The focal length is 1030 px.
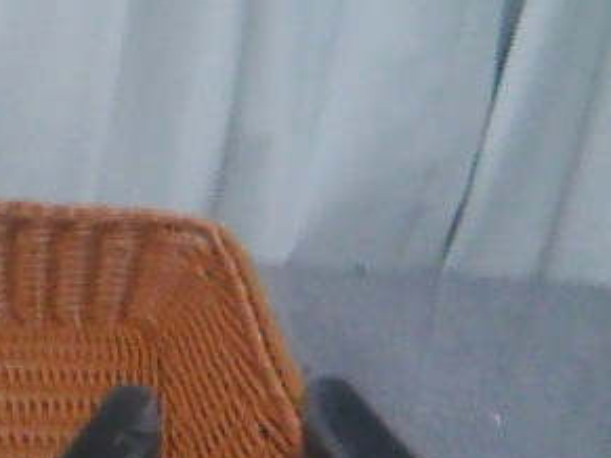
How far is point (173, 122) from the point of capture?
2.086ft

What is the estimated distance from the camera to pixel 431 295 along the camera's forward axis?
0.69m

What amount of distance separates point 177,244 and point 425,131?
8.01 inches

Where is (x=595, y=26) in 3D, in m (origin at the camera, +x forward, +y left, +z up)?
(0.676, -0.183, 0.129)

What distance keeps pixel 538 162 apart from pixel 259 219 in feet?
0.62

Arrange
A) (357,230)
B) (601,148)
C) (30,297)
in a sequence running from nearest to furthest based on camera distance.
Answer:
1. (30,297)
2. (357,230)
3. (601,148)

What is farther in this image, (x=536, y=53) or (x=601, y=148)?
(x=601, y=148)

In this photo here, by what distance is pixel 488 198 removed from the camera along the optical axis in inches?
27.67

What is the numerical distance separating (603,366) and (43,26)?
0.39 metres

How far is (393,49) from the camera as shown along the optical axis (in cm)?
63.0

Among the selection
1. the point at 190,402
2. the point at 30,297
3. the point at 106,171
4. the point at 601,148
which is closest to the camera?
the point at 190,402

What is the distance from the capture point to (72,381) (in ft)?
1.57

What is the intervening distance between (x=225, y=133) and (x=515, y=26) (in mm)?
194

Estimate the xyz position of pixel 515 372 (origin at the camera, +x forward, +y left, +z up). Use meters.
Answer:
(0.607, -0.120, -0.082)

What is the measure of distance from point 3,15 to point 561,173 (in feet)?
1.25

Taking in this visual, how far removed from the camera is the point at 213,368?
1.498 ft

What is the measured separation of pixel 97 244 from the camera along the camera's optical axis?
1.732 ft

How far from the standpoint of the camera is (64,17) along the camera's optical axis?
587mm

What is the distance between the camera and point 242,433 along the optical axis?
1.321 feet

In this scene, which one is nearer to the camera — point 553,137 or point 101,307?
point 101,307

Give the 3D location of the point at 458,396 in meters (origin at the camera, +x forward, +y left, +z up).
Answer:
(0.571, -0.082, -0.090)

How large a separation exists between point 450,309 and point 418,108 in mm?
130
